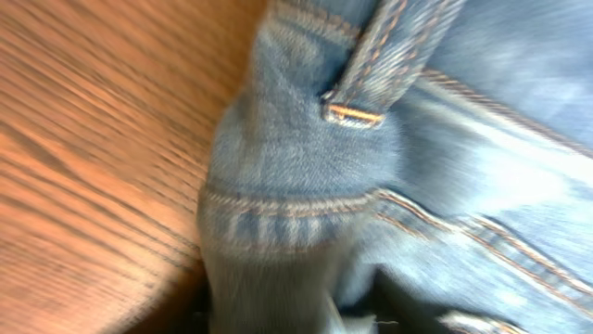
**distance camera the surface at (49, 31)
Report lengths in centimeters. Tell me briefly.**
11.4 cm from the camera.

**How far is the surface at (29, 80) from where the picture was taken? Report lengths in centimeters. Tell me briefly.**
Somewhere near 11.6 cm.

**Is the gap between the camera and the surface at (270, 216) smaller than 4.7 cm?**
No

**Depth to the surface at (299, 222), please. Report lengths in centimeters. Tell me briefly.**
Roughly 11.4 cm.

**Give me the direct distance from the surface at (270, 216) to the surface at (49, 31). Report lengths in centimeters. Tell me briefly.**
Around 11.0 cm, point to point.

